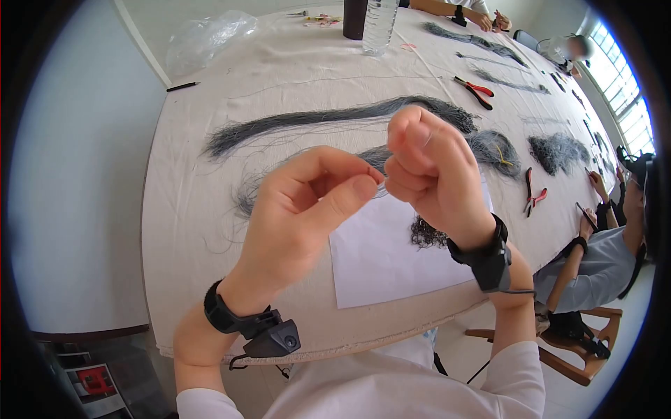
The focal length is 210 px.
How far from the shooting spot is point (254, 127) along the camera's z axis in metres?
0.336

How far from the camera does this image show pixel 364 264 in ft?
0.933

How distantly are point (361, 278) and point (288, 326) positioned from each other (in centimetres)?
13.6

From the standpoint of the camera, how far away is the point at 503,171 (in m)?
0.327

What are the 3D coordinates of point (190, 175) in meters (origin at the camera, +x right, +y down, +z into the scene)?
(-0.258, -0.062, 0.315)

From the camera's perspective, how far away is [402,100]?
1.194 feet

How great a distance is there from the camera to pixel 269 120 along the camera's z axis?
345mm

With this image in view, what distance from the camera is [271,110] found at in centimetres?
35.4

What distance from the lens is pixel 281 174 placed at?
0.140 metres

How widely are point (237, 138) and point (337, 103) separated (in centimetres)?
19.1

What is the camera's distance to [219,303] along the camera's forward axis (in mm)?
149

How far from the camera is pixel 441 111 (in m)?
0.357

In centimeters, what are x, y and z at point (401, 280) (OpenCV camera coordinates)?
(9.4, 9.8, 27.9)

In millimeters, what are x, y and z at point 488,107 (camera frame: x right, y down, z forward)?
(370, -250, 373)

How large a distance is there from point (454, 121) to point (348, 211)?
36.6cm
